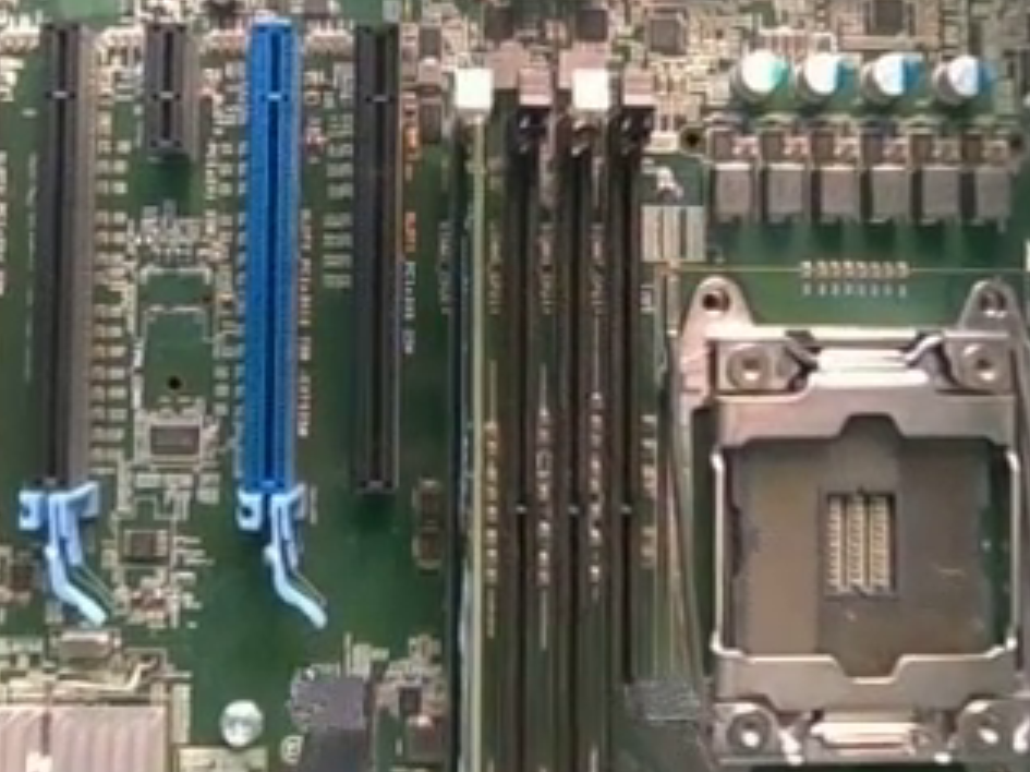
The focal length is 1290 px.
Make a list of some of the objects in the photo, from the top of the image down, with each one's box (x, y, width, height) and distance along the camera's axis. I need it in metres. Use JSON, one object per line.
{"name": "blue expansion slot", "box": [235, 20, 92, 608], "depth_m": 0.243}
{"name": "black expansion slot", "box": [33, 23, 65, 464], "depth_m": 0.246}
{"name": "black expansion slot", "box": [141, 23, 58, 137], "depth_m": 0.249}
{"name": "black expansion slot", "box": [350, 26, 55, 468], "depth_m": 0.252}
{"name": "black memory slot", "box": [602, 108, 49, 579], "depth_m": 0.250}

